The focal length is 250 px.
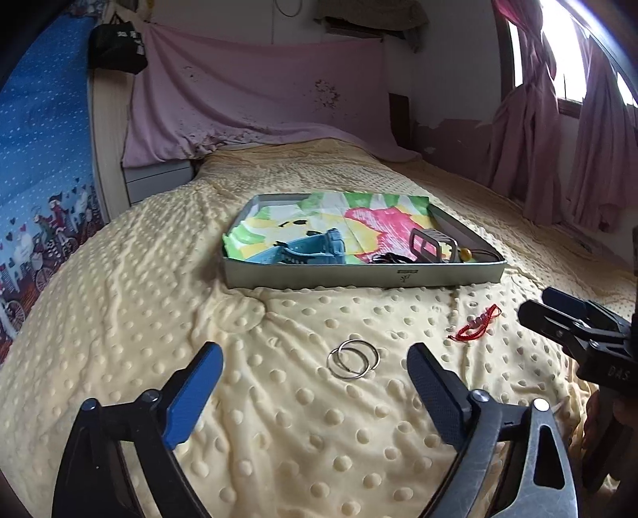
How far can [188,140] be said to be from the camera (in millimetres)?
1002

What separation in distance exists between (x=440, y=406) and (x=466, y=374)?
114 millimetres

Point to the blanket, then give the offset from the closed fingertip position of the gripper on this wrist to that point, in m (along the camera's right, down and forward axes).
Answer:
(278, 418), offset (-0.021, 0.048, -0.004)

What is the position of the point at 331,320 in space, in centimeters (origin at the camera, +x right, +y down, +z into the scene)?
(1.3, 3.4, 19.4)

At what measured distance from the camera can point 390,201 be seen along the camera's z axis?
1.464 feet

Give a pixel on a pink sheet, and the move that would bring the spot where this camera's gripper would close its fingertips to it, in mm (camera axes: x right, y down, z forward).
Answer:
(259,95), offset (-349, -1190, 1082)

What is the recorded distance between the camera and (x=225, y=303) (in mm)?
214

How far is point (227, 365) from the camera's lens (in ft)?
0.517

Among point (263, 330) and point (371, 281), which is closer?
point (263, 330)

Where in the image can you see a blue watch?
(314, 248)

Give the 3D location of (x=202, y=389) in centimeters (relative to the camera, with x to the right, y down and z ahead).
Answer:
(-4.3, 4.3, 8.0)

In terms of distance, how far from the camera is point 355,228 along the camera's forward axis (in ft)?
1.270

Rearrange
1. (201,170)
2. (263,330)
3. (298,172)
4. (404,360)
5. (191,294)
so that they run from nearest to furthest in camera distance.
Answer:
1. (404,360)
2. (263,330)
3. (191,294)
4. (298,172)
5. (201,170)

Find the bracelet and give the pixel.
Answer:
(476, 322)

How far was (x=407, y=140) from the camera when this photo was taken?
1.549 m

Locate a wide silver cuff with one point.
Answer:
(432,244)

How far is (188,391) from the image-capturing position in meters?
0.070

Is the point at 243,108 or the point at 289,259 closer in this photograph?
the point at 289,259

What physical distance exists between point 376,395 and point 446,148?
1652mm

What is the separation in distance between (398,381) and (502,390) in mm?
92

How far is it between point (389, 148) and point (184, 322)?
5.105ft

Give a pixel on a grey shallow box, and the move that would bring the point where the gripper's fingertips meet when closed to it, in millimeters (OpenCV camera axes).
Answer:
(359, 275), offset (42, -37, 104)

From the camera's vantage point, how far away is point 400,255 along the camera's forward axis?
29.6 centimetres
